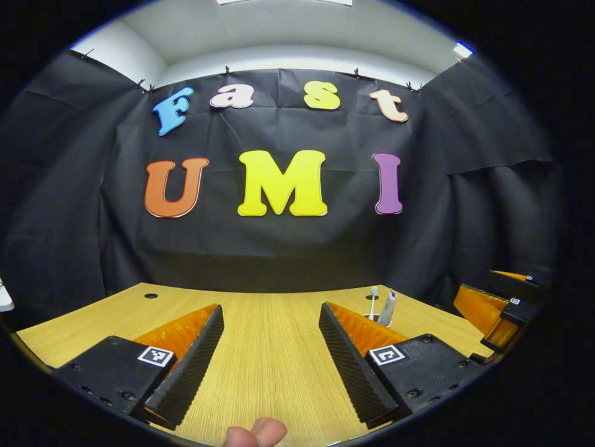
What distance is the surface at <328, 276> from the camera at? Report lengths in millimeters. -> Estimated at 680 mm.
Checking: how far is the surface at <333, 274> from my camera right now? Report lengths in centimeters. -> It's roughly 68.2 cm from the lens.
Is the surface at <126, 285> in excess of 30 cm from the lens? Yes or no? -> yes
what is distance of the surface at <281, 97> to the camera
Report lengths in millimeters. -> About 657 mm from the camera.
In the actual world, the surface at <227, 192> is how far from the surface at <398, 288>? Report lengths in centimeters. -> I get 77.4 cm.
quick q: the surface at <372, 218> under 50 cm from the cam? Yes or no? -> no
